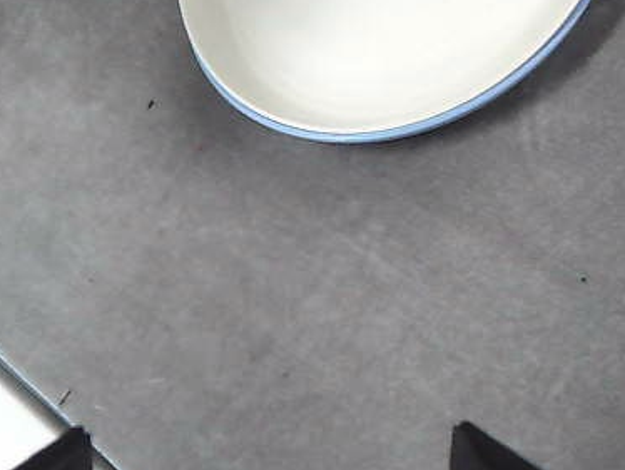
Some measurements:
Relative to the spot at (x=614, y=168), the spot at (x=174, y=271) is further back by 4.8 centimeters.
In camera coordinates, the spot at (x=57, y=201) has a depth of 39.7 centimeters.
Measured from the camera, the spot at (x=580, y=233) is 30.8 centimeters away.
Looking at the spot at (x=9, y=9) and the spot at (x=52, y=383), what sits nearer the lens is the spot at (x=52, y=383).
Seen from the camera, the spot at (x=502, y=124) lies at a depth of 33.4 centimeters.
